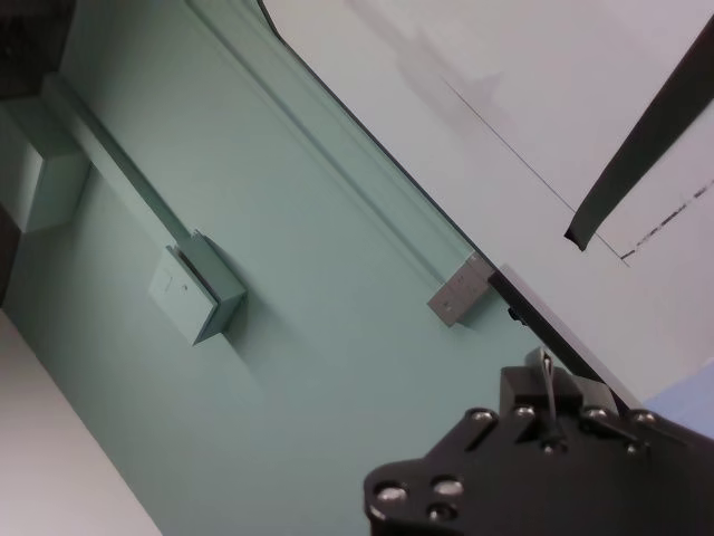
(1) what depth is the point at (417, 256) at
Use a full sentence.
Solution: The camera is separated from the point at (417, 256) by 165.3 centimeters.
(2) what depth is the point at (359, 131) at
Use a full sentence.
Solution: The camera is separated from the point at (359, 131) by 162.5 centimeters.
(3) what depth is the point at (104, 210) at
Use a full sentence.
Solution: The camera is separated from the point at (104, 210) by 238.2 centimeters.
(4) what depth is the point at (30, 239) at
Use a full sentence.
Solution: The camera is separated from the point at (30, 239) by 274.9 centimeters.
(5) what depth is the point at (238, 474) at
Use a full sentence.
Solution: The camera is separated from the point at (238, 474) by 237.0 centimeters.
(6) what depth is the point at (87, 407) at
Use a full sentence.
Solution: The camera is separated from the point at (87, 407) by 289.9 centimeters.
